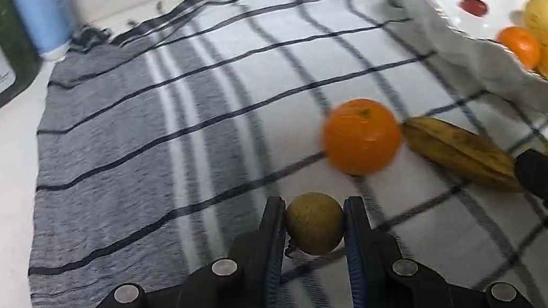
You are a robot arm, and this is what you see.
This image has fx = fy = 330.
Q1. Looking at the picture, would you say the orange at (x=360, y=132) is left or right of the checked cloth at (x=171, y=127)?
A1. right

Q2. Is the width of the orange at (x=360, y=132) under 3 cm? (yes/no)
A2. no

